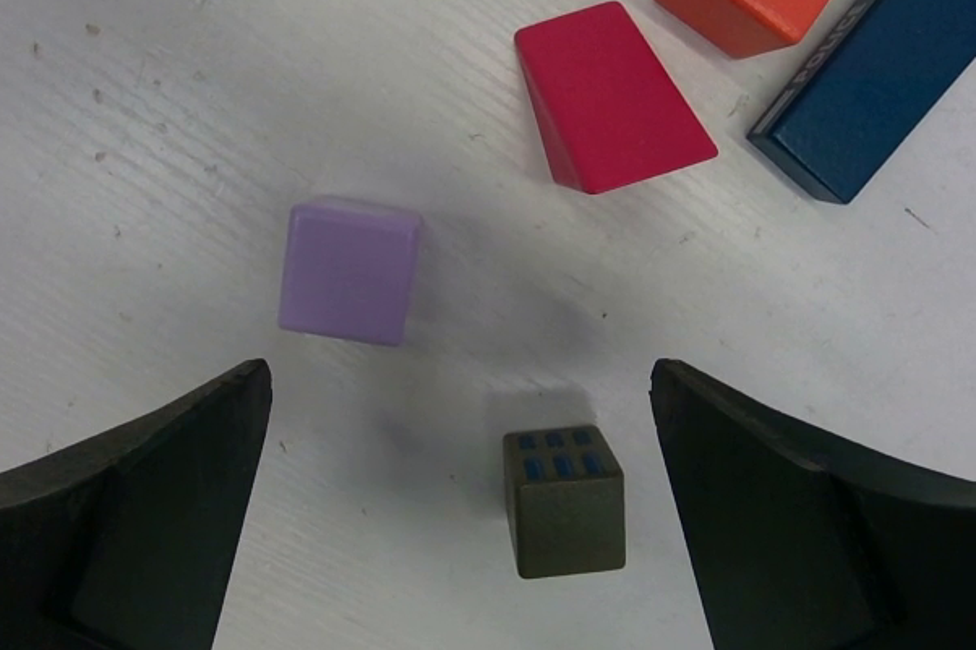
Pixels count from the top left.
Input: Which is closer to the gripper's fingertips, the small block @ <902, 46> or the small purple wooden cube @ <351, 256>?
Output: the small purple wooden cube
Input: What about the dark cube @ <563, 475>, within 0.08m of the jaw tips?
Output: yep
